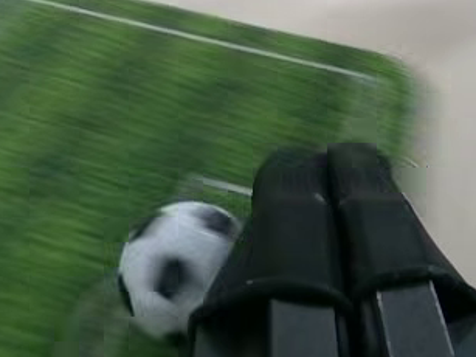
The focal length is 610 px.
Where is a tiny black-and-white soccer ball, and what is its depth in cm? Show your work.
Location: (175, 252)
Endpoints: (135, 323), (201, 203)
Size in the image = √((201 − 135)² + (323 − 203)²) = 137 px
Actual size ≈ 2.1 cm
Depth = focal length × actual size ÷ size in the image = 610 × 2.1 ÷ 137 = 9.4 cm
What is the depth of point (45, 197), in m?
0.123
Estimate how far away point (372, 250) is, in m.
0.068
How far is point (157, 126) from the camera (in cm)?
14.1
